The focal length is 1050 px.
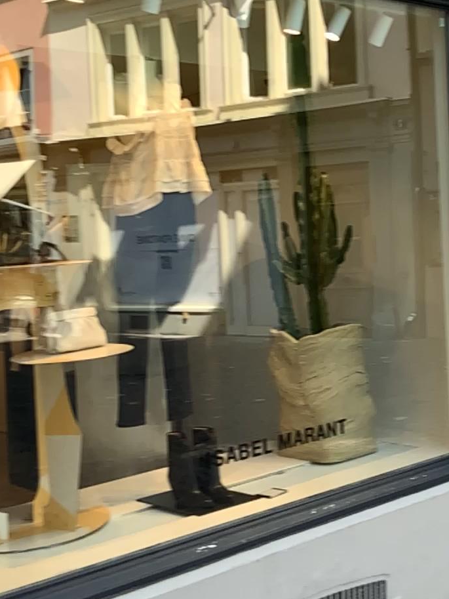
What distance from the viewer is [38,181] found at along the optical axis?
465 cm

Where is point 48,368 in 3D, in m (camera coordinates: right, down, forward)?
(-0.62, 0.24, 3.81)

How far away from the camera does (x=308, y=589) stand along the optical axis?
3705 millimetres

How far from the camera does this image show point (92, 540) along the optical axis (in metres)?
3.43

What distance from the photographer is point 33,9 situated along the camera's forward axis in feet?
13.6

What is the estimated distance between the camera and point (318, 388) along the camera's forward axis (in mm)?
4750

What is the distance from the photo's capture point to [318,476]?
430 centimetres

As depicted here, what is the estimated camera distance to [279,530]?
3.66 meters

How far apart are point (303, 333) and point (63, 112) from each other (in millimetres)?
1441

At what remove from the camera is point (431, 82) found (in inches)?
191

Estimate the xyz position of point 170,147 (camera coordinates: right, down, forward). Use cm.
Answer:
(-20, -58, 396)

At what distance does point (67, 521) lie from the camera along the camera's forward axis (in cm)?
382

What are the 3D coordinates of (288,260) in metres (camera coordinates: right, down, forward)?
(0.29, -0.18, 4.78)
